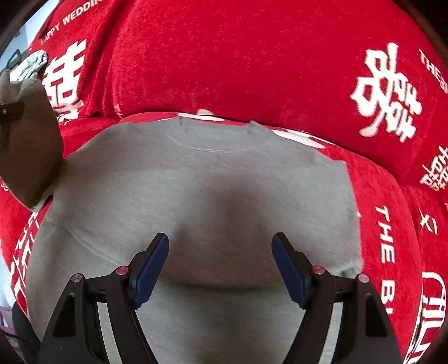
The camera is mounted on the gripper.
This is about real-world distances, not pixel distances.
[INFO] point (317, 220) to point (332, 273) straight line: 6cm
[INFO] the gray sweater @ (201, 183) depth from viewpoint: 20cm
[INFO] the red cover @ (238, 55) z-depth: 20cm
[INFO] camera-to-point (321, 79) distance: 19cm
[INFO] point (332, 273) observed depth: 13cm
[INFO] closer to camera (point (178, 183) vs point (287, 265)): Point (287, 265)
[INFO] farther target (point (243, 258), point (191, 217)): Point (191, 217)
